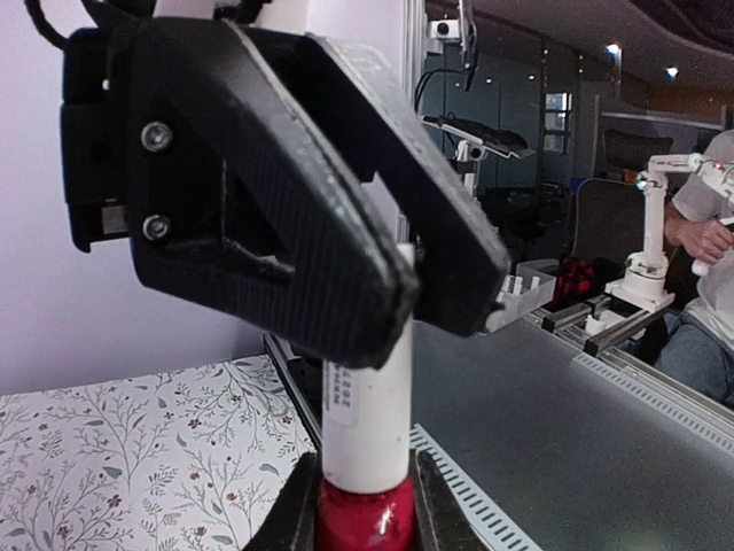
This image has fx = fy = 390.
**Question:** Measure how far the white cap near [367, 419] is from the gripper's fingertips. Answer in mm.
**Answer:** Distance is 42 millimetres.

